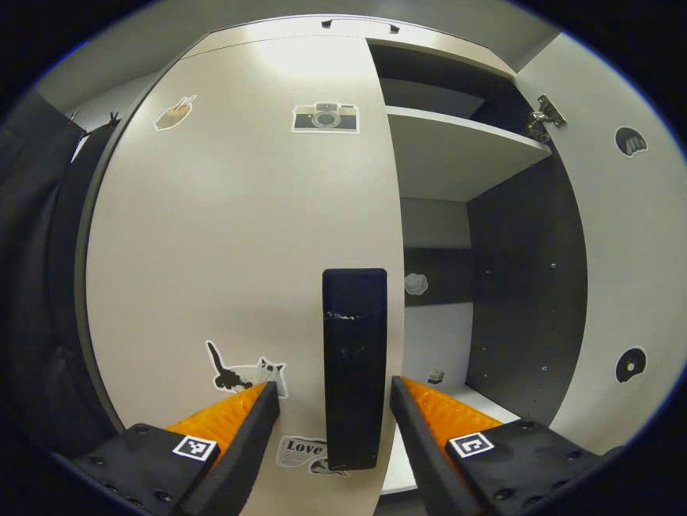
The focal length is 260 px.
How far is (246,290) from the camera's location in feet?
0.481

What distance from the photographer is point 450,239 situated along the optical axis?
46.0cm

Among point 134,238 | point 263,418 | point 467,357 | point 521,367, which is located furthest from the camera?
point 467,357

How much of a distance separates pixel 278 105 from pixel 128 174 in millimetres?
152

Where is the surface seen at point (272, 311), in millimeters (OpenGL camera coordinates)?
(-43, -37, -146)

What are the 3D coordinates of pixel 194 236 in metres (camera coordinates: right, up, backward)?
(-0.102, 0.018, -0.149)

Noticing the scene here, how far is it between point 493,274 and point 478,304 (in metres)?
0.081

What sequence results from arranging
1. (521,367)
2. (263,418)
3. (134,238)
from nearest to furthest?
(263,418), (134,238), (521,367)

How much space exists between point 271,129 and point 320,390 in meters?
0.216

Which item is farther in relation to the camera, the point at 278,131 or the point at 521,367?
the point at 521,367

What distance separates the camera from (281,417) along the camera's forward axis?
13.4cm

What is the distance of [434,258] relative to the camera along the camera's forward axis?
1.489 feet

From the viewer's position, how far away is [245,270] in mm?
148

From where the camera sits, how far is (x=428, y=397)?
11.3cm

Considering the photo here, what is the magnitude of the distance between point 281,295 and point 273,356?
1.77 inches

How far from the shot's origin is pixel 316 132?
0.168m

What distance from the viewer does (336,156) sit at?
165mm

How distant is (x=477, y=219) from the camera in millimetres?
433

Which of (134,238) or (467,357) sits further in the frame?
(467,357)

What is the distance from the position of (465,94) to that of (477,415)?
51.2 centimetres

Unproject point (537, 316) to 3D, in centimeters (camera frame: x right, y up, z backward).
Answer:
(28.0, -9.0, -27.1)

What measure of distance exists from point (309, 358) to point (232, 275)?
3.01 inches
